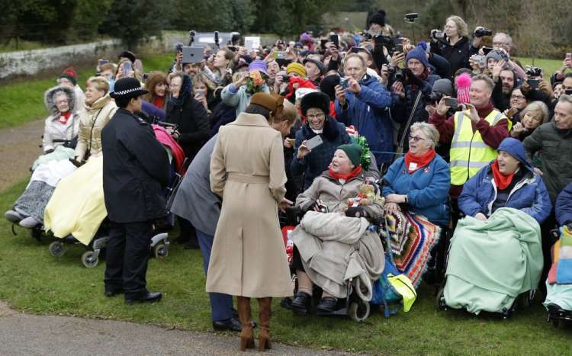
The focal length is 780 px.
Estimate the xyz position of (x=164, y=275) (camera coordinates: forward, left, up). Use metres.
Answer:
(8.58, 1.34, -1.07)

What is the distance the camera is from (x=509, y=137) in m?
7.98

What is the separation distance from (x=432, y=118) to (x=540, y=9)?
17539 mm

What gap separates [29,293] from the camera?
25.9 feet

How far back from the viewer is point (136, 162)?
24.5ft

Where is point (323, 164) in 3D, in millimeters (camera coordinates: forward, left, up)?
(8125, -393, 143)

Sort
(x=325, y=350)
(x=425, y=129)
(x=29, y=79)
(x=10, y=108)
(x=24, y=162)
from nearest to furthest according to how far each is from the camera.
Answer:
(x=325, y=350) → (x=425, y=129) → (x=24, y=162) → (x=10, y=108) → (x=29, y=79)

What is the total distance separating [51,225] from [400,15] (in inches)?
1554

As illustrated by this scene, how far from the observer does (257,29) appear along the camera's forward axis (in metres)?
58.8

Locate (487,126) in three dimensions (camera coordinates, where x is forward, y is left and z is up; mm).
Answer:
(7961, -2059, 522)

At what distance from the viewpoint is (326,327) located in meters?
6.87

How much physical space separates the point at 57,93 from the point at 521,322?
6911 mm

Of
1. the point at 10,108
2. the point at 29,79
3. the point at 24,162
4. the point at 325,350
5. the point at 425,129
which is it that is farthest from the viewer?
the point at 29,79

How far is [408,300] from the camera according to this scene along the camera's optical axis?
7.17 m

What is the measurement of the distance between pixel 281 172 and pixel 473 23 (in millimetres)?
24985

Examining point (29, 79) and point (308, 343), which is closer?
point (308, 343)

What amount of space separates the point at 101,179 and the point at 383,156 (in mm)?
3316

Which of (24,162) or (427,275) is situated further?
(24,162)

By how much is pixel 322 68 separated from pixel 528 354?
5612mm

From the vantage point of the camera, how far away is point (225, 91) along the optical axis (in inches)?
380

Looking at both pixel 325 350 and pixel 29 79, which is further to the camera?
pixel 29 79

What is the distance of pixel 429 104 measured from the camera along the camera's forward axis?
8930mm

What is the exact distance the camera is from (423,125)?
7.87m
